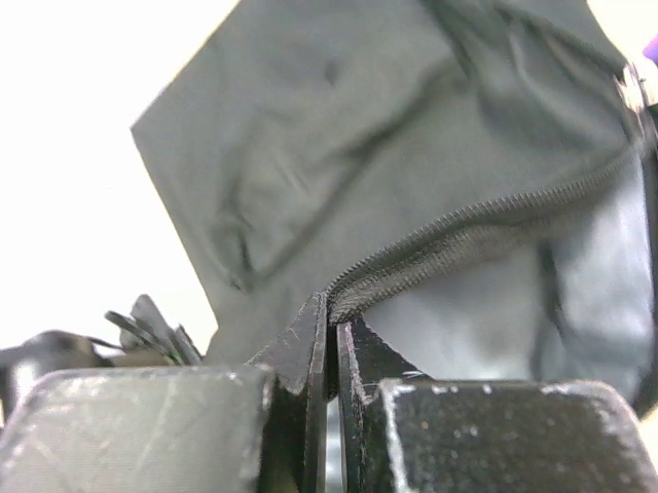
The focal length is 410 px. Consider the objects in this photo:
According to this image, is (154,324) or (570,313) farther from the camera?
(154,324)

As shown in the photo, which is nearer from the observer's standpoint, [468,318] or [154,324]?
[468,318]

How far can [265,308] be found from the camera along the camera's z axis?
1.005ft

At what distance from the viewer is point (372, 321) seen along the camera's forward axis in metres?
0.257

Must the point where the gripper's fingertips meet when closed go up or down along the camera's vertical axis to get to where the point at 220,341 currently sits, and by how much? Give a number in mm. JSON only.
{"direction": "down", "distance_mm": 53}

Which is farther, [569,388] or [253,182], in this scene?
[253,182]

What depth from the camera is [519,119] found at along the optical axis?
8.27 inches

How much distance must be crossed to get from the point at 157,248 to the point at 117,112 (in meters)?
0.188

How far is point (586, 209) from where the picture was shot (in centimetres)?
17.3

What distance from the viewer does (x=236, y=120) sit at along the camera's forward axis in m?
0.314

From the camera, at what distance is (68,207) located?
527 mm

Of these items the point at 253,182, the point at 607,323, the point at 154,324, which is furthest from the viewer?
the point at 154,324

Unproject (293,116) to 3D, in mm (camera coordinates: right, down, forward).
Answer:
(-31, -96, 284)

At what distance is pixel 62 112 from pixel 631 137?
21.02 inches

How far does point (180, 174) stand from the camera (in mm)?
351

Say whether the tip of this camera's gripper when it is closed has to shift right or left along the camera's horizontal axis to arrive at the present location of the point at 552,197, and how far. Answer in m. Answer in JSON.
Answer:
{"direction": "right", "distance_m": 0.096}

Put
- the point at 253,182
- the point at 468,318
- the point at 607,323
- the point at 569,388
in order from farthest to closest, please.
the point at 253,182 > the point at 468,318 > the point at 607,323 > the point at 569,388

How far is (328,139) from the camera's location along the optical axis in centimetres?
26.9

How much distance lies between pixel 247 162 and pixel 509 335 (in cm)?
21.8

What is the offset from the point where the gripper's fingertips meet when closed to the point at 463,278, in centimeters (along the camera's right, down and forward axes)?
(7.2, -0.3, 7.7)

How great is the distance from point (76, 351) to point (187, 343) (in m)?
0.098

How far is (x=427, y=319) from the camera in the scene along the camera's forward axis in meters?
0.239

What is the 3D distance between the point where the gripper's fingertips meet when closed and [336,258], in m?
0.130

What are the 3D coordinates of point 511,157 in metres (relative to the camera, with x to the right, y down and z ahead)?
(0.093, -0.051, 0.216)

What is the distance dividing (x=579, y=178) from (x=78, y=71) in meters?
0.499

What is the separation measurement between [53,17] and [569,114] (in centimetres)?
48.1

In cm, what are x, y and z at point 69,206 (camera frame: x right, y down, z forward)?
(-35.3, -6.1, 52.7)
